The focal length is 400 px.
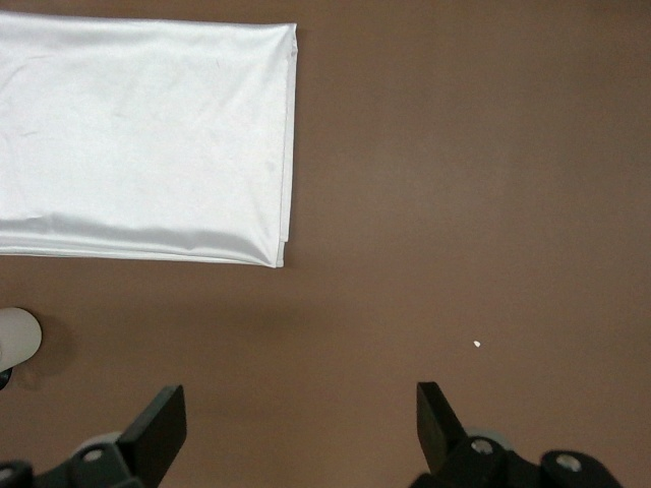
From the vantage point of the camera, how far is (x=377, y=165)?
1.892ft

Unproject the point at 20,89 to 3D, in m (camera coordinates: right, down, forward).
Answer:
(-0.457, -0.232, 0.582)

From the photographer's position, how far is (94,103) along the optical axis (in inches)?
22.89

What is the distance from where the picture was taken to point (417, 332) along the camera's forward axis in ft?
1.943

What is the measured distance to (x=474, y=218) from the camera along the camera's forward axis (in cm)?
57.8

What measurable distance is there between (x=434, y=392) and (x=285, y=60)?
1.779 ft

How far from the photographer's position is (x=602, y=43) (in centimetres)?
55.5

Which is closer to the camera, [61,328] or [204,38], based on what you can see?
[204,38]

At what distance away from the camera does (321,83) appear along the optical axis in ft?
1.872

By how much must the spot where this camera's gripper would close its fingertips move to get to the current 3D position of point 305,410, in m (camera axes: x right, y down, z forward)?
(-0.023, 0.194, 0.441)

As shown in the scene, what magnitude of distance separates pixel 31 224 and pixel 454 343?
666 millimetres

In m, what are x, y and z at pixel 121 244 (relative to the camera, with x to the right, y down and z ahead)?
(-0.310, -0.002, 0.589)

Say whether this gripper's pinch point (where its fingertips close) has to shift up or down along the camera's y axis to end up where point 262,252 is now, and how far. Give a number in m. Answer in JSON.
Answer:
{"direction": "up", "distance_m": 0.049}

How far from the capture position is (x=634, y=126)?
0.562m

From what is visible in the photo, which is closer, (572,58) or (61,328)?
(572,58)

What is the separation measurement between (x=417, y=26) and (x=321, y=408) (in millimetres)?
583

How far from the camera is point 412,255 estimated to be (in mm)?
585

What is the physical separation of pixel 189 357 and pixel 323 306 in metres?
0.223

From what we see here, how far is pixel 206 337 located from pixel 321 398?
0.655ft

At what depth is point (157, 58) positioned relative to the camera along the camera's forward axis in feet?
1.880

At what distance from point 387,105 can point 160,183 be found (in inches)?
13.96

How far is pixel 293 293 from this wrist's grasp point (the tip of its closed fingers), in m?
0.432

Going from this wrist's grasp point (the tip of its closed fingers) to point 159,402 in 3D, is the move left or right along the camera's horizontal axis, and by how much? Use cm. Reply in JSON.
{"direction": "left", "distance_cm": 4.6}

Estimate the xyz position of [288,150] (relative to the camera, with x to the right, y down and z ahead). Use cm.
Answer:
(-5.8, -13.8, 57.5)
